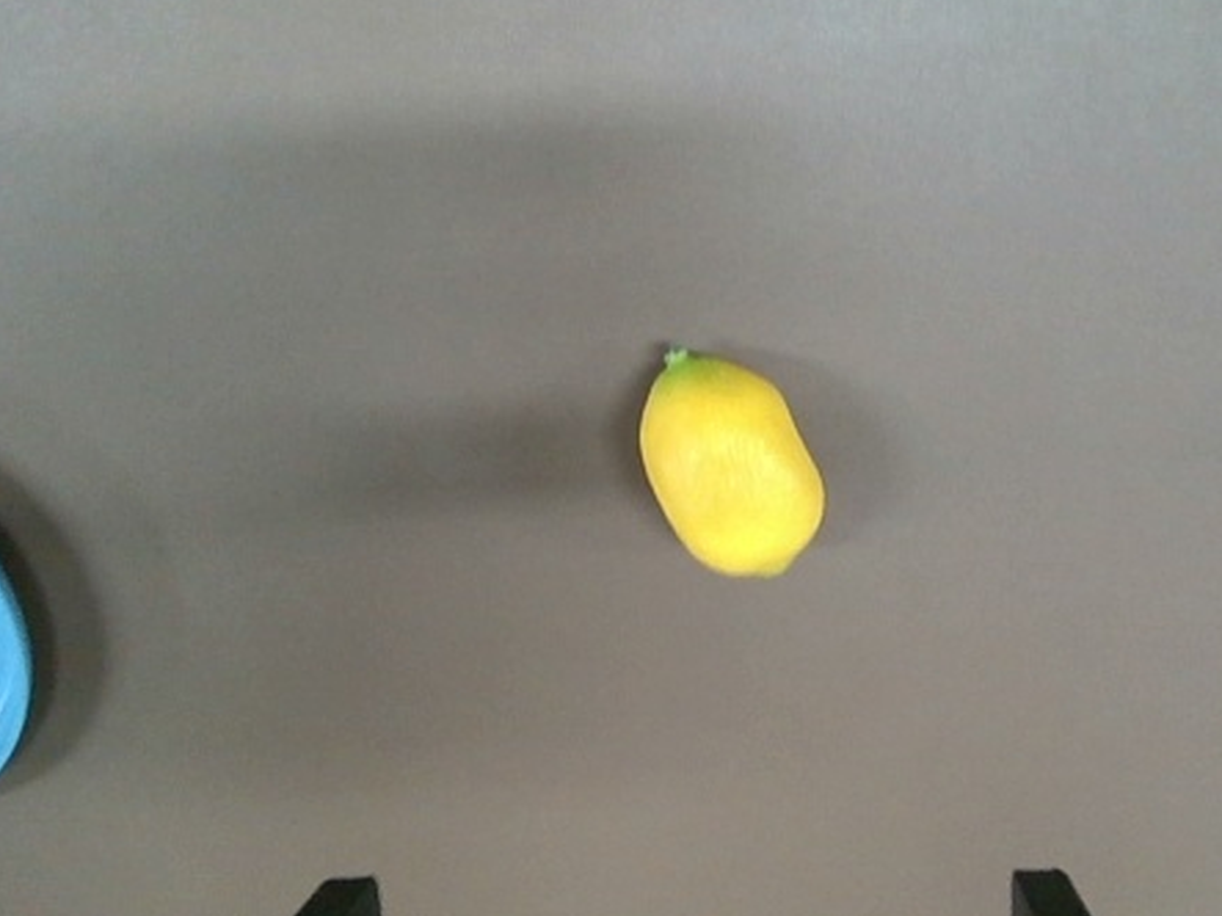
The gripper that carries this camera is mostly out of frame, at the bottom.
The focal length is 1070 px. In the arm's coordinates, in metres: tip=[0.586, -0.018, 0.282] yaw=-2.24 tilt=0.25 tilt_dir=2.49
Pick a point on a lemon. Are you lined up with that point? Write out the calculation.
Lemon: pixel (737, 481)
Where the gripper would land: (730, 435)
Offset right in the image ≈ 0.003 m
Offset up in the image ≈ -0.015 m
Image right, in the arm's axes = (cos(yaw), sin(yaw)) = (cos(-2.24), sin(-2.24)) = (-0.620, -0.784)
Image up, in the arm's axes = (-sin(yaw), cos(yaw)) = (0.784, -0.620)
Move = offset right * image right + offset up * image up = 0.003 * (-0.620, -0.784) + (-0.015) * (0.784, -0.620) = (-0.014, 0.007) m
New position = tip + move = (0.586, -0.018) + (-0.014, 0.007) = (0.572, -0.011) m
Length of the move = sqrt((-0.014)^2 + 0.007^2) = 0.016 m
Lined up (within 0.02 m)? 0.016 < 0.02, so yes
